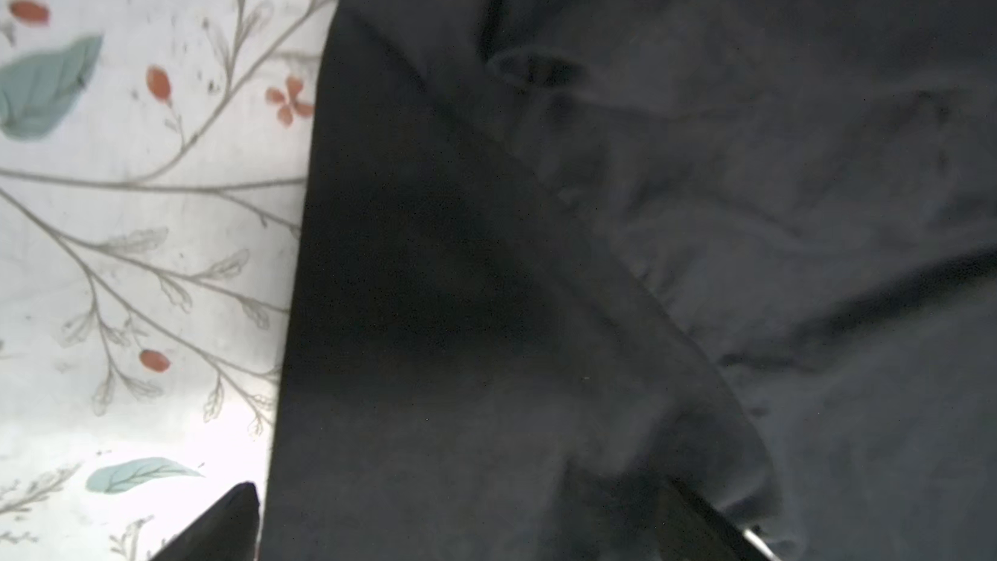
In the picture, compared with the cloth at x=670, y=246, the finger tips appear lower.
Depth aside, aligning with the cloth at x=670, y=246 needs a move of 7.0 centimetres right and 3.7 centimetres up.
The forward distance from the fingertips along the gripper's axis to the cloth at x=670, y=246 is 5.8 centimetres.
